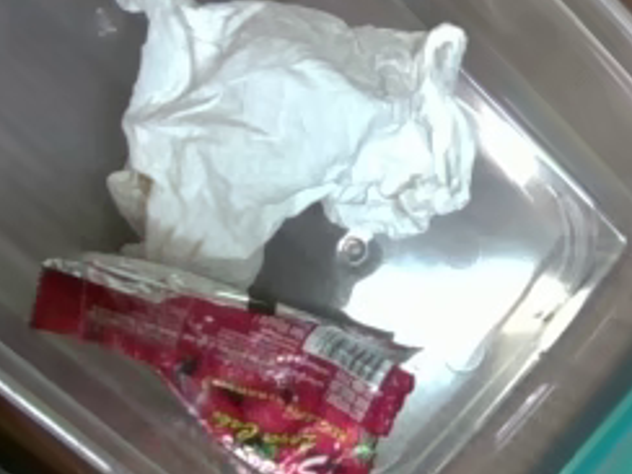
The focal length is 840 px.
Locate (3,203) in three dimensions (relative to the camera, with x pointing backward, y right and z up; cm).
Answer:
(-31.7, -11.0, 1.1)

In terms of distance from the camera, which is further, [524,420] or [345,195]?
[524,420]

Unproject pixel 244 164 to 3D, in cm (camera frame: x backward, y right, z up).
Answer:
(-26.4, -2.1, 2.2)

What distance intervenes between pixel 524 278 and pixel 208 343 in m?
0.13

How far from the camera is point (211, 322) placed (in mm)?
291

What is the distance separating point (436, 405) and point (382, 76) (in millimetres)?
137

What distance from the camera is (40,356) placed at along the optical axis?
0.31 meters

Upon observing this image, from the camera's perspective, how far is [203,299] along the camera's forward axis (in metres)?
0.29

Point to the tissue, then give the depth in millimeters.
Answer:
(281, 115), 258 millimeters

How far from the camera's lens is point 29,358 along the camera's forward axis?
31.2cm

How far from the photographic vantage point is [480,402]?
33.4 cm

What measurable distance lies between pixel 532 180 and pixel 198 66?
0.14 m

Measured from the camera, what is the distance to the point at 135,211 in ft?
0.95

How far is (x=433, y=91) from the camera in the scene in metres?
0.28

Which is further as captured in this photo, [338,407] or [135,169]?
[338,407]

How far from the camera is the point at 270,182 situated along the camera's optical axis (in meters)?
0.27

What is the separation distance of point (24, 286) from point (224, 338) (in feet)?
0.26

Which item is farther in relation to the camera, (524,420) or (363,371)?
(524,420)
